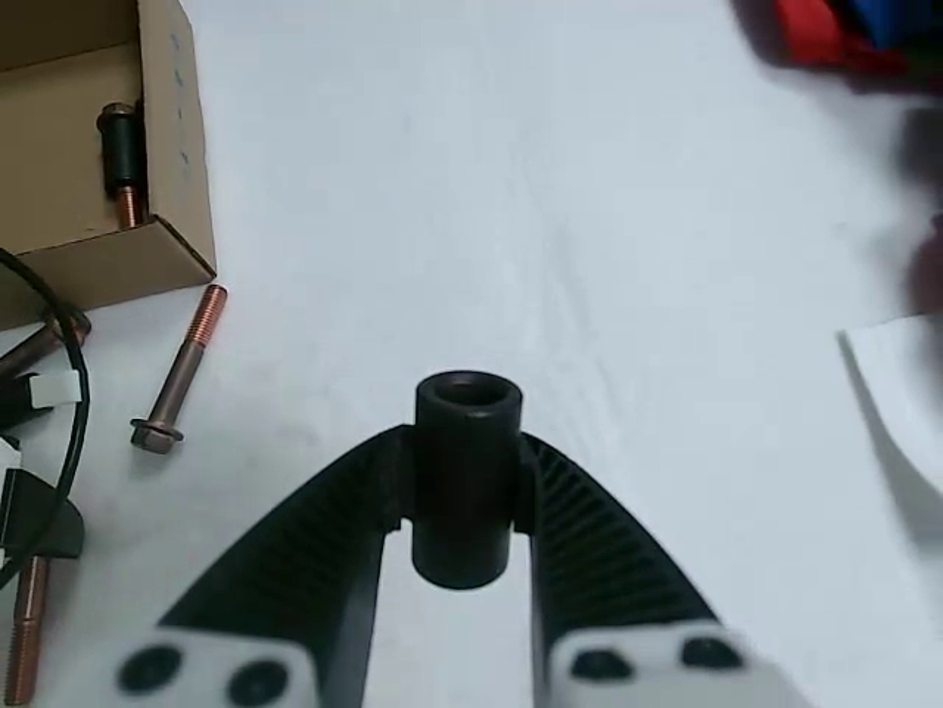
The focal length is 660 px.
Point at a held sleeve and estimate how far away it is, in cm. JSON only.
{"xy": [466, 502], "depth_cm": 12.8}
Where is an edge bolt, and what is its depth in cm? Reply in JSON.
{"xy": [24, 633], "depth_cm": 24.8}
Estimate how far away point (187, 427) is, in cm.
27.6
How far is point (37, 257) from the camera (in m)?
0.261
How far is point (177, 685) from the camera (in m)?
0.072
